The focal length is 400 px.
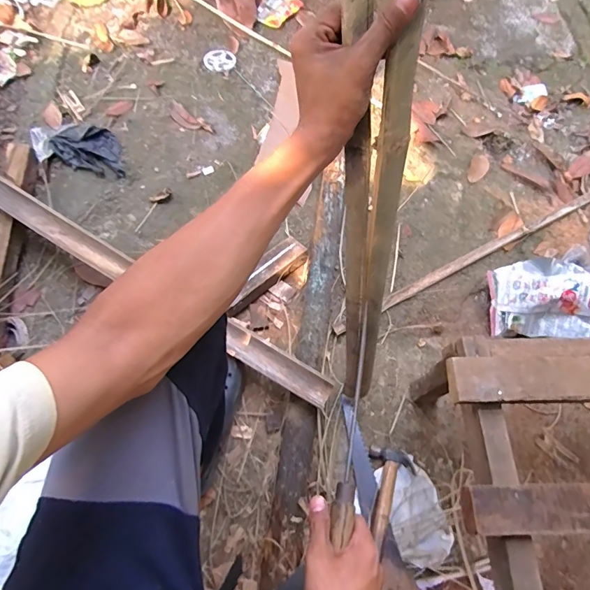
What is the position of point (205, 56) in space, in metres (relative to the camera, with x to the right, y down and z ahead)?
(-0.287, -0.766, 1.274)

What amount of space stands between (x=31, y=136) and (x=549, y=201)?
1421 millimetres

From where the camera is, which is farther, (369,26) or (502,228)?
(502,228)

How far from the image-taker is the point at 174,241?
13.00 inches

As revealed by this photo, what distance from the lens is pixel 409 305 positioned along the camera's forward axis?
95.0 centimetres

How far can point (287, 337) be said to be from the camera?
36.45 inches

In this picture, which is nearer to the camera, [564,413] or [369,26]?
[369,26]

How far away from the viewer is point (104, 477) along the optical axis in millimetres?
367

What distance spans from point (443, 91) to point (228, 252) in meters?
1.190

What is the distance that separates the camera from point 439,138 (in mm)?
1128

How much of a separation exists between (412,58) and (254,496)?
77.8cm

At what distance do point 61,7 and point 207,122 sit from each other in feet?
2.379

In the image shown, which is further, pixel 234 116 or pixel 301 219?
pixel 234 116

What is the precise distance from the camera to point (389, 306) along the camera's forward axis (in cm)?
94.5

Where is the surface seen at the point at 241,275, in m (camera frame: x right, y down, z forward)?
(-0.045, -0.017, 0.340)

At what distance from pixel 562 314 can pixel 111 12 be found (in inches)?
63.95

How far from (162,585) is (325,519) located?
163mm

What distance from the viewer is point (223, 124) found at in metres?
1.165

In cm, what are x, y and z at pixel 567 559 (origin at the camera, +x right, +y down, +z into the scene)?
(51.9, 50.1, 76.5)

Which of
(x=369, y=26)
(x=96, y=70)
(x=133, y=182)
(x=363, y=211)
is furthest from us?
(x=96, y=70)

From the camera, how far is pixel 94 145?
1092mm

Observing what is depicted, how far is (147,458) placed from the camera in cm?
37.8

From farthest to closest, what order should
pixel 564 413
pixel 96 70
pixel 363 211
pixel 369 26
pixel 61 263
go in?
1. pixel 96 70
2. pixel 61 263
3. pixel 564 413
4. pixel 363 211
5. pixel 369 26
